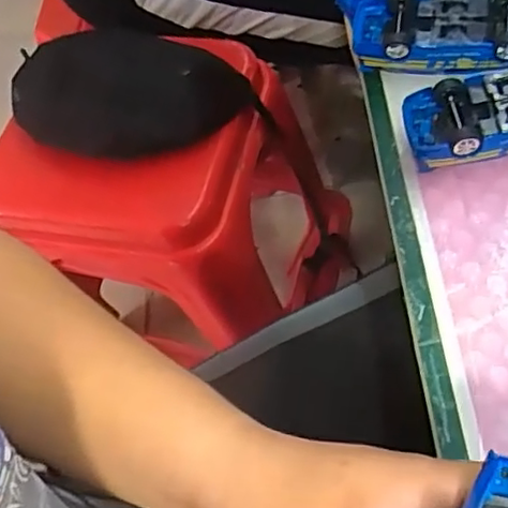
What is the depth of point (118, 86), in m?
0.697
